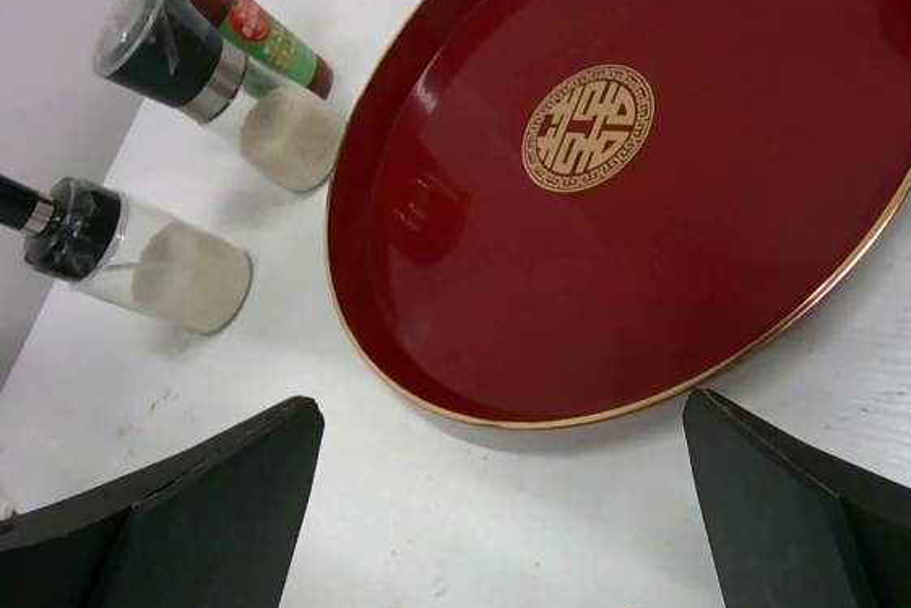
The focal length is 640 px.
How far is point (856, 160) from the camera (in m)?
0.228
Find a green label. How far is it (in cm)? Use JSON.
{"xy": [250, 26], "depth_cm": 40.7}
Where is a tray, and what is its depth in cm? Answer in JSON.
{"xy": [629, 140], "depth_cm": 28.9}
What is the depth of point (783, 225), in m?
0.235
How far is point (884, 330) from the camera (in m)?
0.210
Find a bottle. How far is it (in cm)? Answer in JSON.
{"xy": [124, 252], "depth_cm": 36.0}
